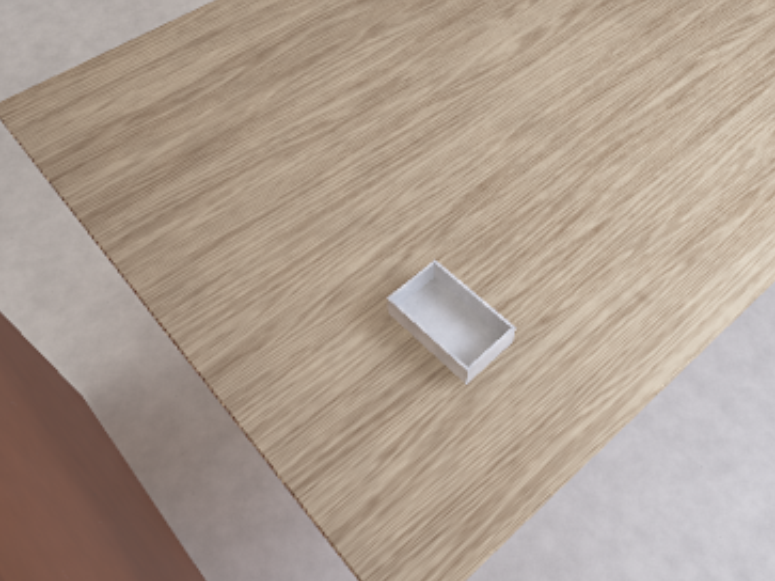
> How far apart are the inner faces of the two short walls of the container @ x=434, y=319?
14.4 centimeters.
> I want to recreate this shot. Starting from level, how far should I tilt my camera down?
57 degrees.
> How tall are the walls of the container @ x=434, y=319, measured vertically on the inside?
3.6 centimeters.
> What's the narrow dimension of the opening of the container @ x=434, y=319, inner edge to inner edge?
8.3 centimeters.
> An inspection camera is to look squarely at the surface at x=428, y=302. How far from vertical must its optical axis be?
1 degree.
